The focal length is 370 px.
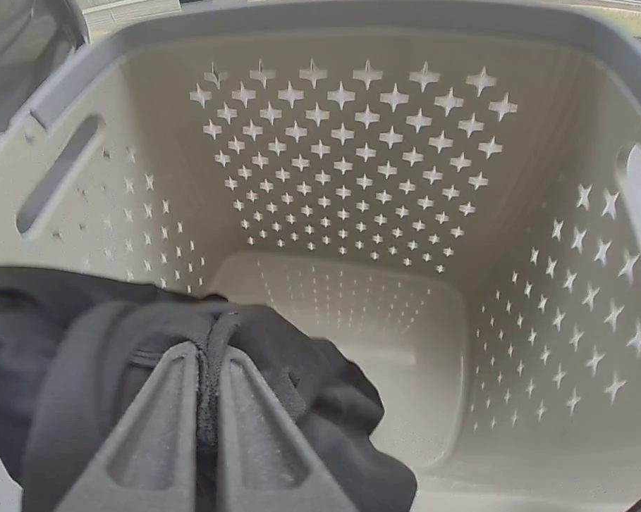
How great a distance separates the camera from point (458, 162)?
295mm

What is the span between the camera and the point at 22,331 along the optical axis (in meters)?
0.113

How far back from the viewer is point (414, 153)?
0.296m

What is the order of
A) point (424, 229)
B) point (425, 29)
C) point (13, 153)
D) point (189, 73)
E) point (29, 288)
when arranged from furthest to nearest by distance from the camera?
point (424, 229)
point (189, 73)
point (425, 29)
point (13, 153)
point (29, 288)

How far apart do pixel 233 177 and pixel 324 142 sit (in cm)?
11.2

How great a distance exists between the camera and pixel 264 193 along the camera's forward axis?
0.383 metres

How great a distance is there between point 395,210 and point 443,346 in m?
0.186

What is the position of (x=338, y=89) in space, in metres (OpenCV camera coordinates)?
(0.018, -0.119, 0.256)

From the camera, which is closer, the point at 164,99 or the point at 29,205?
the point at 29,205

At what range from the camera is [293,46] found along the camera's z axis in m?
0.230

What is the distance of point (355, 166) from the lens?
0.323m

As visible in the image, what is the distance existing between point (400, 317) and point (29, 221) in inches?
15.87

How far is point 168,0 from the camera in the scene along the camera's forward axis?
2.015 ft

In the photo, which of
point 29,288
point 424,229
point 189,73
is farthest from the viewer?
point 424,229

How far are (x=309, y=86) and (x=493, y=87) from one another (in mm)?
131

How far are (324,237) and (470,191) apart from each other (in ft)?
0.572

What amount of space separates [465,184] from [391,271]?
17.7 centimetres

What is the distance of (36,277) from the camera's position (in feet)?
0.434

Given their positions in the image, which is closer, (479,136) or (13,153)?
(13,153)

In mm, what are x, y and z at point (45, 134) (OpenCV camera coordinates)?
(-181, -75, 188)

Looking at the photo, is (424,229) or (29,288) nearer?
(29,288)

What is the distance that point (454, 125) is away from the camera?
26.6cm

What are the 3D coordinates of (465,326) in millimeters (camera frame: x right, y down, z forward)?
(172, 86, 453)
